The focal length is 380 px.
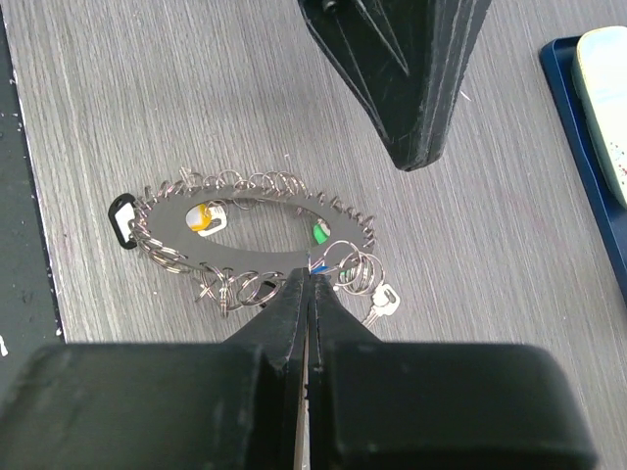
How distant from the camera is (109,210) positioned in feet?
0.844

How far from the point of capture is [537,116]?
41.4 centimetres

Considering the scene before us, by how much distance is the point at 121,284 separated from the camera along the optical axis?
255mm

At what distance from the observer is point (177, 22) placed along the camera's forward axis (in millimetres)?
290

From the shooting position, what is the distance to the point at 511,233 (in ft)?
1.247

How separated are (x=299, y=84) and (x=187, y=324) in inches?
8.24

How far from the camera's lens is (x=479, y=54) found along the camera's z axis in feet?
1.300

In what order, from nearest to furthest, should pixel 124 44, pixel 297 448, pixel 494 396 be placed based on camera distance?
pixel 494 396, pixel 297 448, pixel 124 44

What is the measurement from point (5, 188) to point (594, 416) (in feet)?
1.788

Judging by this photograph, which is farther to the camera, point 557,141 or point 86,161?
point 557,141

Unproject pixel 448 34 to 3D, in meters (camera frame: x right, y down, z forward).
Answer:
(0.045, -0.068, 0.129)

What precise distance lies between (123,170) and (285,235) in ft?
0.404

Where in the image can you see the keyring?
(171, 234)

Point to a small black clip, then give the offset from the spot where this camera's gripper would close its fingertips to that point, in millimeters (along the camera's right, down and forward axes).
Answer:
(121, 217), offset (-128, -29, 110)

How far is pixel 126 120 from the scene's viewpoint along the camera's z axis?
269 millimetres

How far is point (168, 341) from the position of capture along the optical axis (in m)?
0.260

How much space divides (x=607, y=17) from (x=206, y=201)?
552mm

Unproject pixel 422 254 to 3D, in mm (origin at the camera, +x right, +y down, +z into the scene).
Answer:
(95, 17, 340)

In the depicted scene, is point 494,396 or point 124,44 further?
point 124,44
